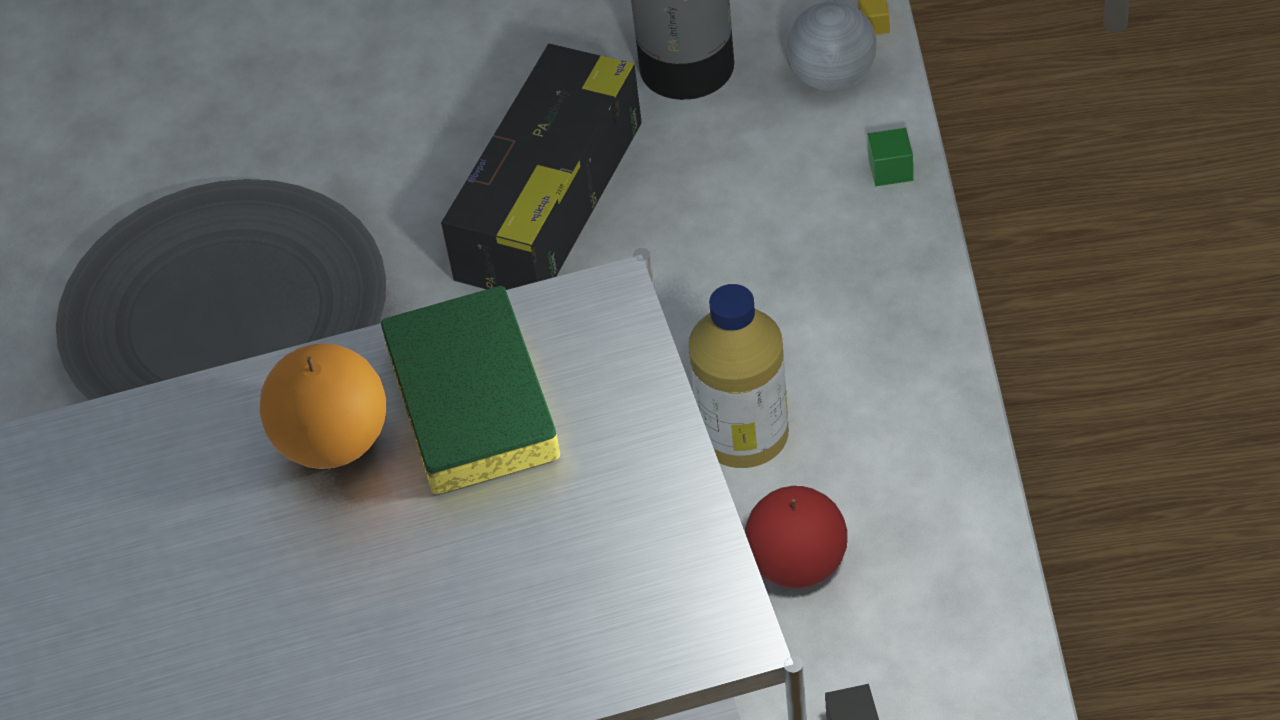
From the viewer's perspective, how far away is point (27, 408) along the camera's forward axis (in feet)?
6.356

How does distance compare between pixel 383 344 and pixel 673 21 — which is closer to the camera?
pixel 383 344

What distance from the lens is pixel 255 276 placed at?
1.994m

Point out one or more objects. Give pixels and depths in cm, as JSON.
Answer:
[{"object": "sponge", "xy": [470, 390], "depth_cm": 147.3}, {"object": "bottle", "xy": [740, 379], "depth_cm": 176.9}]

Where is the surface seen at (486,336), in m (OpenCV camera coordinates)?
(-0.087, -0.013, 1.496)

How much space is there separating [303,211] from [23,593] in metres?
0.627

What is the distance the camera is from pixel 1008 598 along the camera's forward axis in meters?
1.760

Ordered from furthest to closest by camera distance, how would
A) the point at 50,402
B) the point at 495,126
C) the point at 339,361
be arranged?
the point at 495,126, the point at 50,402, the point at 339,361

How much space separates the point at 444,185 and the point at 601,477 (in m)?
0.629

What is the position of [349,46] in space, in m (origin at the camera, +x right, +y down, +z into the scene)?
(-0.237, -0.256, 2.148)

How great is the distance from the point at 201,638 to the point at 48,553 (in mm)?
111

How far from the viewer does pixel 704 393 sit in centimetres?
179.7

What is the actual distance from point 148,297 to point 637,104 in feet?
1.321

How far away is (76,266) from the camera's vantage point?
78.60 inches

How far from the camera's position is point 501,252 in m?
1.926

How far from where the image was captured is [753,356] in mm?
1766

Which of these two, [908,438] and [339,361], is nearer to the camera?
[339,361]

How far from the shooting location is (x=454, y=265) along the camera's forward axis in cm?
196.3
